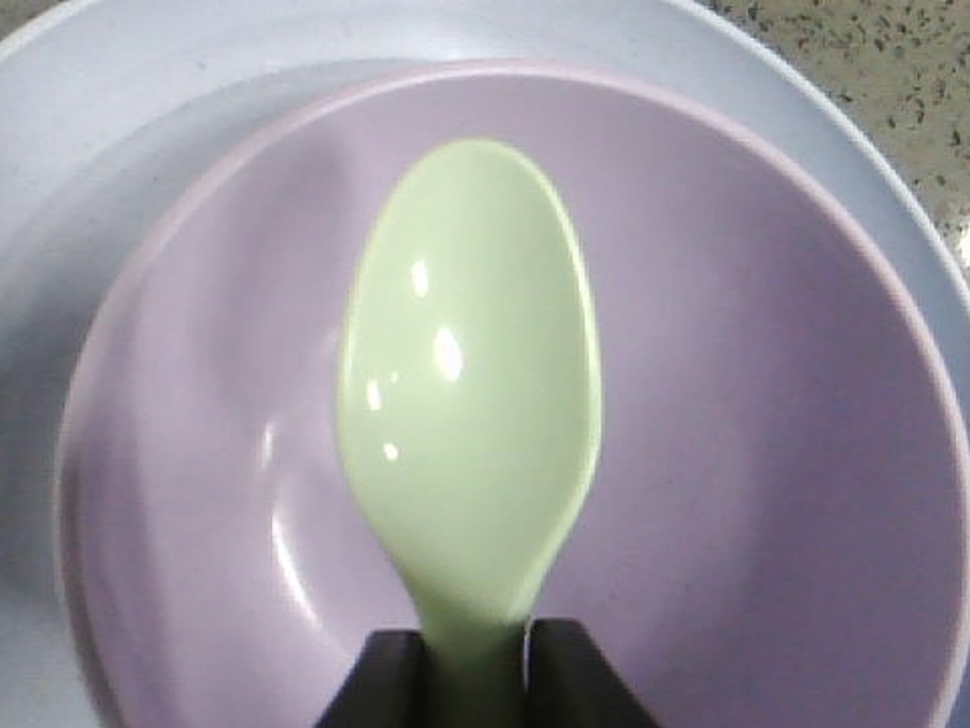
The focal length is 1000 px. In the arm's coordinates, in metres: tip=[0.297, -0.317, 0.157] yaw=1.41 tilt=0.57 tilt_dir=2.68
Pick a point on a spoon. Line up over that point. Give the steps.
Spoon: pixel (466, 412)
Spot straight below the gripper: (475, 694)
Offset right in the picture ≈ -0.003 m
Offset up in the picture ≈ 0.033 m
Picture right, in the arm's axes = (cos(yaw), sin(yaw)) = (cos(1.41), sin(1.41)) = (0.160, 0.987)
Picture up, in the arm's axes = (-sin(yaw), cos(yaw)) = (-0.987, 0.160)
Move = offset right * picture right + offset up * picture up = -0.003 * (0.160, 0.987) + 0.033 * (-0.987, 0.160) = (-0.033, 0.002) m
New position = tip + move = (0.297, -0.317) + (-0.033, 0.002) = (0.264, -0.315) m
Length of the move = sqrt((-0.033)^2 + 0.002^2) = 0.033 m
Lined up already (within 0.02 m)? 0.033 >= 0.02, so no
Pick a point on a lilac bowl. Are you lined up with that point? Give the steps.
Lilac bowl: pixel (767, 563)
Spot straight below the gripper: (475, 694)
Offset right in the picture ≈ 0.064 m
Offset up in the picture ≈ 0.018 m
Picture right, in the arm's axes = (cos(yaw), sin(yaw)) = (cos(1.41), sin(1.41)) = (0.160, 0.987)
Picture up, in the arm's axes = (-sin(yaw), cos(yaw)) = (-0.987, 0.160)
Move = offset right * picture right + offset up * picture up = 0.064 * (0.160, 0.987) + 0.018 * (-0.987, 0.160) = (-0.008, 0.066) m
New position = tip + move = (0.297, -0.317) + (-0.008, 0.066) = (0.289, -0.251) m
Length of the move = sqrt((-0.008)^2 + 0.066^2) = 0.066 m
Lined up (within 0.02 m)? 0.066 >= 0.02, so no
